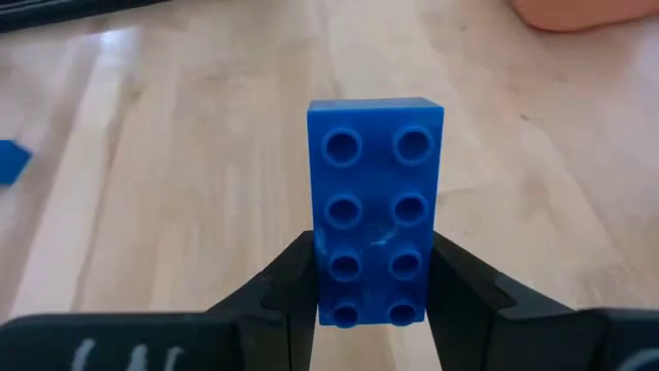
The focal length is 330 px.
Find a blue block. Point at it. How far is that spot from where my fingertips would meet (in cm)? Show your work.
Where the fingertips would meet: pixel (363, 244), depth ~ 10.9 cm
Blue block: pixel (374, 135), depth ~ 7.7 cm
Ahead = object depth - fingertip depth = 7.7 - 10.9 = -3.2 cm
Right of the fingertips ~ -0.1 cm
Down from the fingertips ~ -3.1 cm
Straight-line distance = sqrt(ahead**2 + right**2 + down**2) = sqrt((-3.2)**2 + (-0.1)**2 + (-3.1)**2) = 4.5 cm
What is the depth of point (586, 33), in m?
0.276
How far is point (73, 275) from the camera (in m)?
0.216
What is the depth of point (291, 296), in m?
0.066
